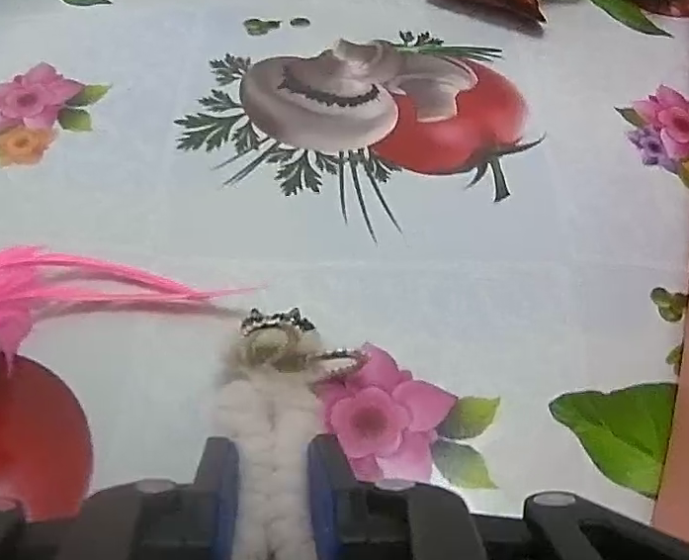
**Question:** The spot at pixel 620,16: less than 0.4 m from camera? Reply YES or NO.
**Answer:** YES

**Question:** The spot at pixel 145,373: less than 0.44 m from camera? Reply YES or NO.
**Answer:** YES

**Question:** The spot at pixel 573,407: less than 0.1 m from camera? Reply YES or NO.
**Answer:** NO

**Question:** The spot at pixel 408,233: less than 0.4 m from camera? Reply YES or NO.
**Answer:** YES

